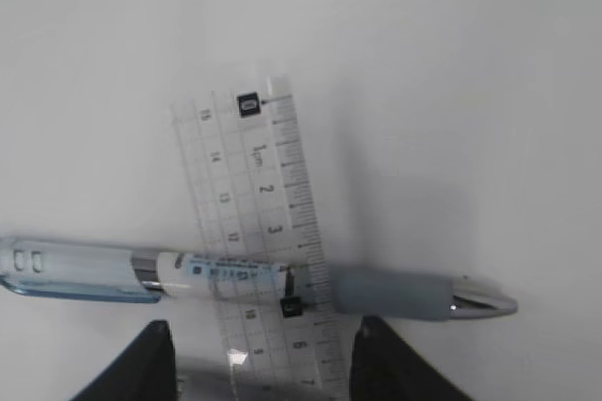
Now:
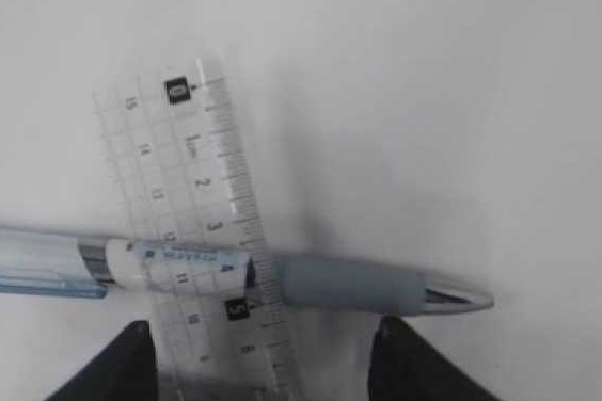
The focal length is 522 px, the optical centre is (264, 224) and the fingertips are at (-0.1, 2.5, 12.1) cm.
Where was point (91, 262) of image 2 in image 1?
[141, 273]
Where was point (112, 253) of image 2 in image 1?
[162, 265]
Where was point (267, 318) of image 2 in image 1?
[317, 317]
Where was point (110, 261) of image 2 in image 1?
[159, 273]
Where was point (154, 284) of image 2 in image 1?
[201, 291]
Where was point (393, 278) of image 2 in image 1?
[425, 285]
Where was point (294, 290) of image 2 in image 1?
[344, 295]
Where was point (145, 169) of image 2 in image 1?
[215, 174]
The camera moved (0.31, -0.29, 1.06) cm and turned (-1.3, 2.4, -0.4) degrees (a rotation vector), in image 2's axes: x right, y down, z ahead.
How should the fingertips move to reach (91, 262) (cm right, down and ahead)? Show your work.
Same point in image 1: (141, 273)
Lens distortion: small
Without the rotation = (141, 273) rotated by (1.3, -2.4, 0.4) degrees = (118, 261)
Parallax in x = 118 − 91 = 27 px
Pixels from centre = 118 − 264 = -146 px
Depth = (focal length × move right − pixels from centre × move ahead) / parallax = (522 × 0.31 − (-146) × 1.06) / 27 = (161.82 − (-154.76)) / 27 = 316.58 / 27 = 11.7 cm
Right of the camera = (x − centre x) × depth / focal length = (91 − 264) × 11.7 / 522 = -3.9 cm
Down from the camera = (y − centre y) × depth / focal length = (262 − 224) × 11.7 / 522 = 0.9 cm
From the fingertips = (right, down, depth) − fingertips = (-3.9, 0.9, 11.7) − (-0.1, 2.5, 12.1) = (-3.8, -1.6, -0.4) cm
Would the fingertips close on that exact spot? maybe
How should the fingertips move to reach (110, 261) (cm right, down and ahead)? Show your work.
Same point in image 1: (159, 273)
Lens distortion: small
Without the rotation = (159, 273) rotated by (1.3, -2.4, 0.4) degrees = (136, 261)
Parallax in x = 136 − 110 = 26 px
Pixels from centre = 136 − 264 = -128 px
Depth = (focal length × move right − pixels from centre × move ahead) / parallax = (522 × 0.31 − (-128) × 1.06) / 26 = (161.82 − (-135.68)) / 26 = 297.5 / 26 = 11.4 cm
Right of the camera = (x − centre x) × depth / focal length = (110 − 264) × 11.4 / 522 = -3.4 cm
Down from the camera = (y − centre y) × depth / focal length = (261 − 224) × 11.4 / 522 = 0.8 cm
From the fingertips = (right, down, depth) − fingertips = (-3.4, 0.8, 11.4) − (-0.1, 2.5, 12.1) = (-3.3, -1.7, -0.7) cm
Would the fingertips close on that exact spot? no
